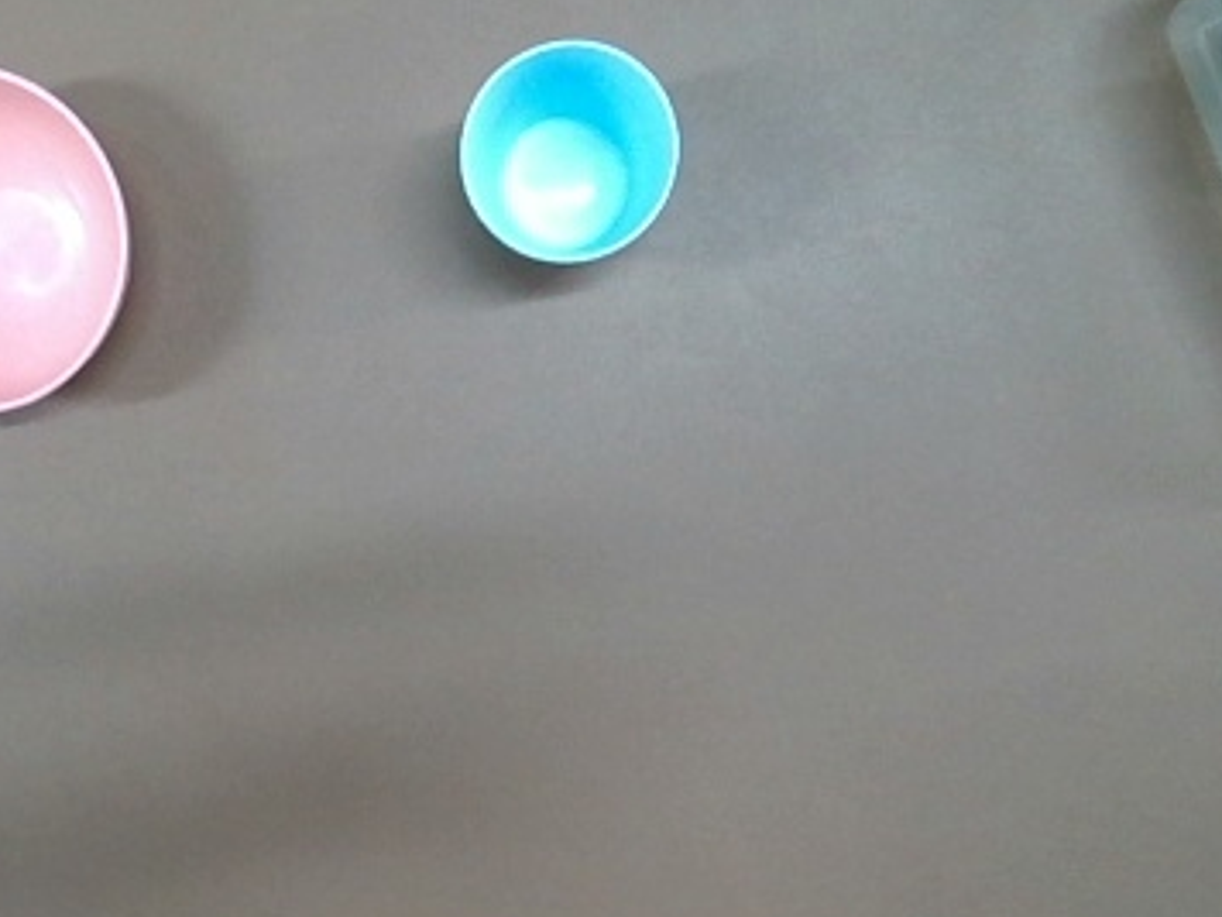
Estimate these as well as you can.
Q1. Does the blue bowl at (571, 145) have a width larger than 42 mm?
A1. yep

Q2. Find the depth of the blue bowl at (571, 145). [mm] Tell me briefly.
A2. The camera is separated from the blue bowl at (571, 145) by 537 mm.

